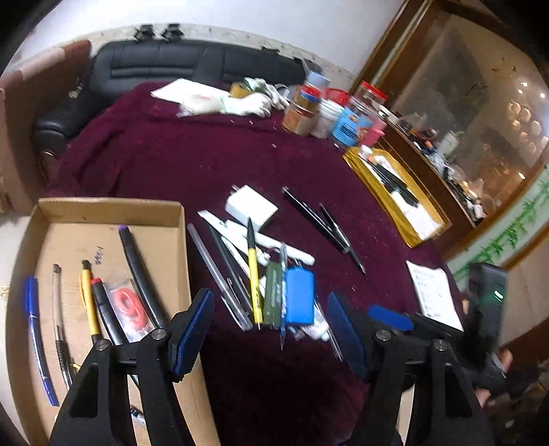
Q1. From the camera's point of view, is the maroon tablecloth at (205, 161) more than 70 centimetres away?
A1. nope

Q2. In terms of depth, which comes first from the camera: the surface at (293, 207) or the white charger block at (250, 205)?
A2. the white charger block at (250, 205)

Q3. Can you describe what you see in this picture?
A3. A table with a dark maroon cloth holds a scatter of pens and markers, a cardboard box with more pens in it, a yellow padded envelope and some jars, with a black sofa behind.

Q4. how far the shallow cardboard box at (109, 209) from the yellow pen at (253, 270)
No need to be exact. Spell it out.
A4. eighteen centimetres

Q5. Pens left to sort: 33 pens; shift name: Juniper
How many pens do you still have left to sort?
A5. I have 33 pens left to sort.

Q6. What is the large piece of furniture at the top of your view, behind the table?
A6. A black sofa

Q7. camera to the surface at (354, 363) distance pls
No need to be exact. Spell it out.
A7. seven centimetres

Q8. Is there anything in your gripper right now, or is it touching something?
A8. I can't see my gripper holding anything; its dark jaws are over the table and the edge of the cardboard box.

